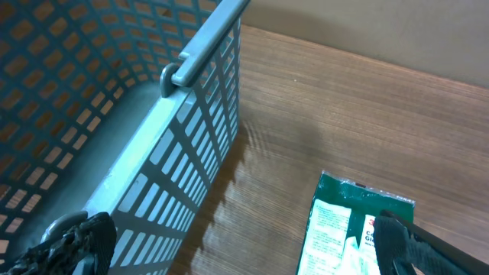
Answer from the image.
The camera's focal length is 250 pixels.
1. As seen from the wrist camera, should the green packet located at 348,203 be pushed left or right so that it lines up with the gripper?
Left
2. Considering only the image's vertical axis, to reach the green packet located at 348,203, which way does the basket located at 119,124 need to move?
Down
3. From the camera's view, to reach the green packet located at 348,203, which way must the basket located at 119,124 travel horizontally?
Right
